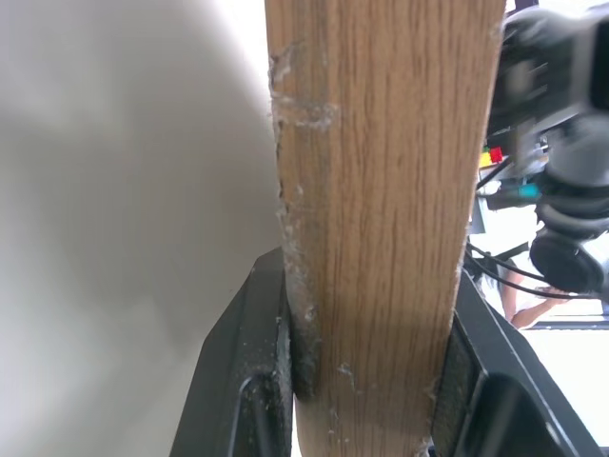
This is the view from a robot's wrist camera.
Q1. Camera-to-point at (387, 214) range in centimeters? Return JSON.
A1. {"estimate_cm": 5.4}

Q2. Camera-to-point at (374, 56) range in centimeters? Return JSON.
A2. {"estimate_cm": 4.9}

Q3. Camera-to-point at (56, 393) range in centimeters? Return JSON.
A3. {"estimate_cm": 8.4}

Q4. Camera-to-point at (310, 177) range in centimeters? Return JSON.
A4. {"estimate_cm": 5.4}

Q5. Camera-to-point at (547, 242) range in centimeters? Return JSON.
A5. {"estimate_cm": 33.2}

Q6. Camera-to-point at (395, 84) range in centimeters? Return JSON.
A6. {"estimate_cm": 5.0}

Q7. How far away does the point at (487, 312) sit from the point where this was shot in centimeters? Return JSON.
A7. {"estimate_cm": 6.4}

